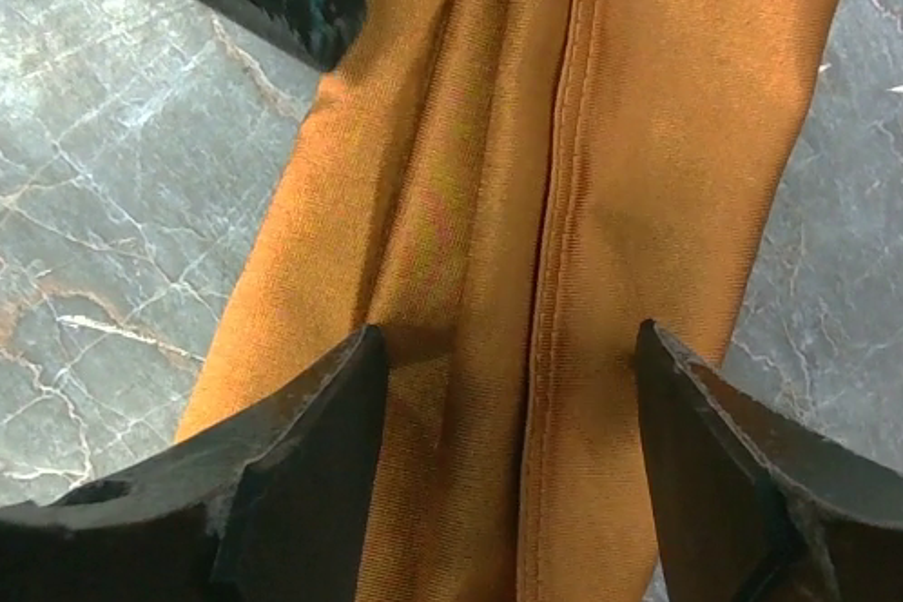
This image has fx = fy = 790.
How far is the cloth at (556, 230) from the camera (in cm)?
16.0
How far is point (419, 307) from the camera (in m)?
0.15
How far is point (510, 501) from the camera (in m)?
0.16
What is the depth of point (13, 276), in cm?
15.2
